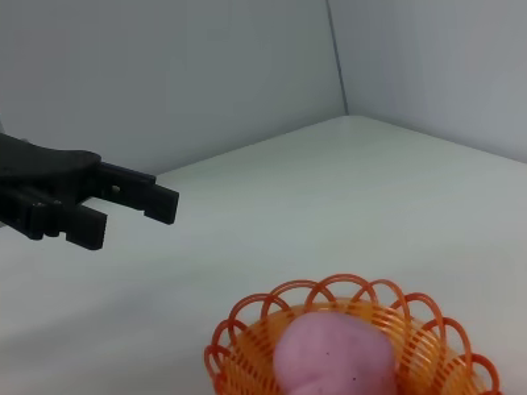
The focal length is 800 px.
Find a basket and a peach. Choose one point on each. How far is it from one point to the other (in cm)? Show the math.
Basket: at (449, 378), depth ≈ 39.4 cm
Peach: at (333, 386), depth ≈ 37.4 cm
Gap in the image plane ≈ 5.9 cm
Depth gap = 39.4 - 37.4 = 2.0 cm
Distance = √(gap in the image plane² + depth gap²) = √(5.9² + 2.0²) = 6.2 cm
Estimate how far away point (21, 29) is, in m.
0.83
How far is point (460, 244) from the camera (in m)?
0.58
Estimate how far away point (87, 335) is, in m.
0.57
